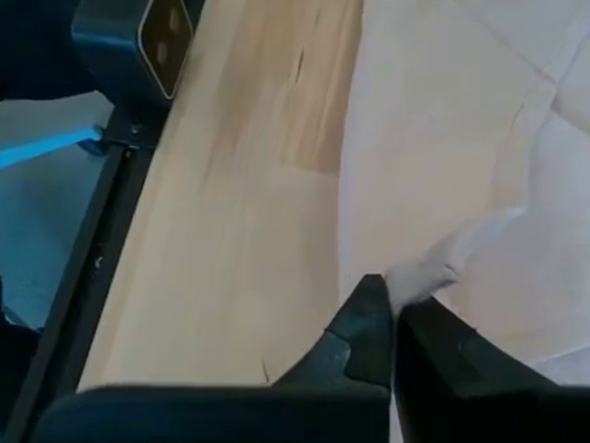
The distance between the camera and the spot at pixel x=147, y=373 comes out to 0.185 metres.
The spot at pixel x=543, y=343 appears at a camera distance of 0.184 metres.
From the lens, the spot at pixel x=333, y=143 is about 0.221 metres away.
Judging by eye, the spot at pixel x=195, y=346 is 0.189 metres from the camera.
